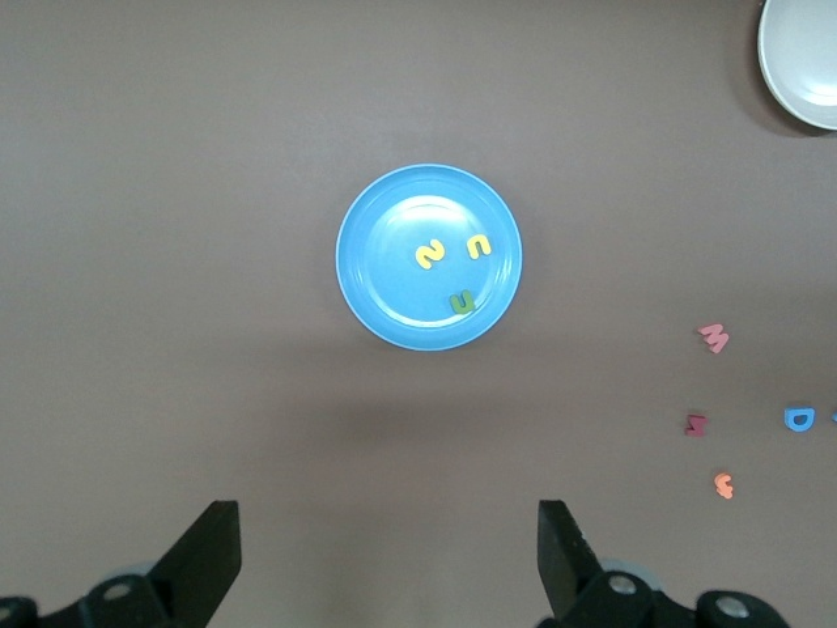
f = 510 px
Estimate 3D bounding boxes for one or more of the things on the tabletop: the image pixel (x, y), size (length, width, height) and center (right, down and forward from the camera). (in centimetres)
blue plate: [429, 255]; [19.3, 19.3, 2.0]; [1.2, -6.0, 55.3] cm

